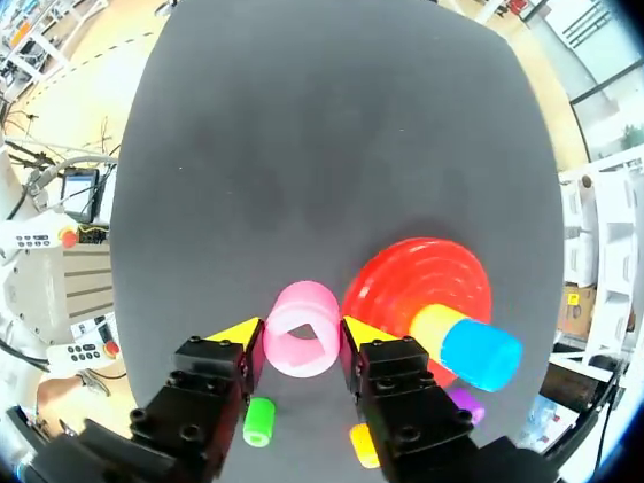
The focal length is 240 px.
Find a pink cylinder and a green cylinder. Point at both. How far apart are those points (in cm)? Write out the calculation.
Pink cylinder: pixel (304, 303), depth ≈ 9.9 cm
Green cylinder: pixel (261, 412), depth ≈ 18.1 cm
Offset across the image ≈ 14.7 cm
Depth offset = 18.1 - 9.9 = 8.2 cm
Total distance = √(offset across the image² + depth offset²) = √(14.7² + 8.2²) = 16.8 cm
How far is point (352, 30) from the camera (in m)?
0.23
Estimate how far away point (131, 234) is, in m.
0.20
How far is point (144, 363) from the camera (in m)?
0.20
